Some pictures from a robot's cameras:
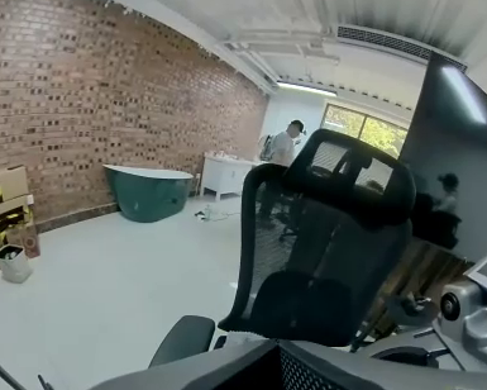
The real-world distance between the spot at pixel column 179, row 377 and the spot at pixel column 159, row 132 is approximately 10 feet.
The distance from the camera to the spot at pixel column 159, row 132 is 9 feet.
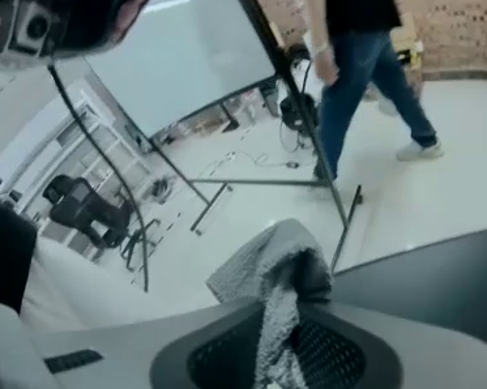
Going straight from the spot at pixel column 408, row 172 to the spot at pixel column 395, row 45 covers 4 feet.
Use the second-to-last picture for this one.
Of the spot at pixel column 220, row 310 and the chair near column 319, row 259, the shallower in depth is the chair near column 319, row 259.
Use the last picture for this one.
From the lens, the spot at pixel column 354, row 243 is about 3 feet away.
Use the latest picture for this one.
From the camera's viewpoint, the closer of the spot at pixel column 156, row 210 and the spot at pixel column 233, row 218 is the spot at pixel column 233, row 218.
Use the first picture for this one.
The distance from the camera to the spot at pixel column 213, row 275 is 6 feet.
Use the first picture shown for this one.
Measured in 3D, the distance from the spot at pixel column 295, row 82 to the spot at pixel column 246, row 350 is 15 feet.
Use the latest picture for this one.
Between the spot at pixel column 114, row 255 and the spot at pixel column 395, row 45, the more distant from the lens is the spot at pixel column 114, row 255.
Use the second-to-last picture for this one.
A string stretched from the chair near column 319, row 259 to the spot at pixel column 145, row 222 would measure 8 feet.
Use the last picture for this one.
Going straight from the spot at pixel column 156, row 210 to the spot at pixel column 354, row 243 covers 8 feet.
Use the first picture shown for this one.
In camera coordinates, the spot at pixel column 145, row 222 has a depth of 8 feet.
